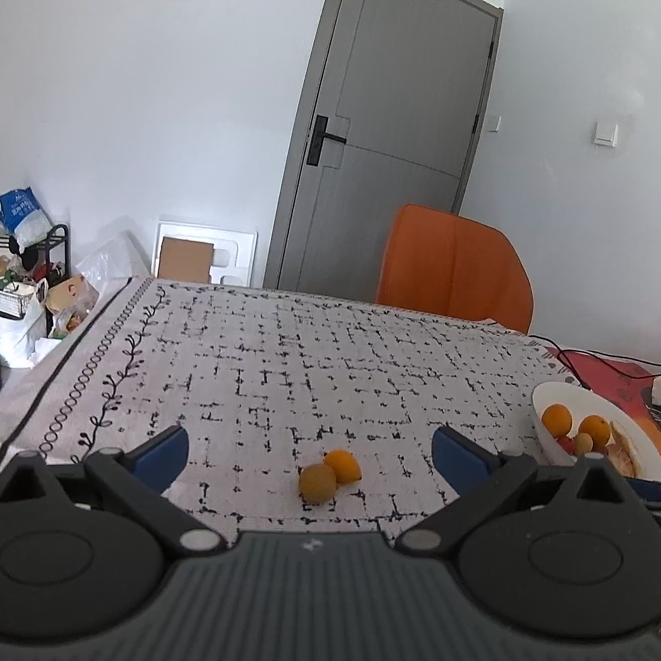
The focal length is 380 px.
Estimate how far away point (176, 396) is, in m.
0.304
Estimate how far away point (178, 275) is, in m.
1.662
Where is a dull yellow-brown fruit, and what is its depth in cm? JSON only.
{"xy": [318, 482], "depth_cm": 23.8}
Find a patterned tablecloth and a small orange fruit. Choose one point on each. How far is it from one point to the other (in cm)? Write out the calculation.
Patterned tablecloth: pixel (265, 366), depth ≈ 37.5 cm
Small orange fruit: pixel (342, 466), depth ≈ 26.0 cm
Gap across the image ≈ 9.3 cm
Depth gap = 37.5 - 26.0 = 11.5 cm
Total distance = sqrt(gap across the image^2 + depth gap^2) = sqrt(9.3^2 + 11.5^2) = 14.8 cm
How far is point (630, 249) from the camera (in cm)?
79.7
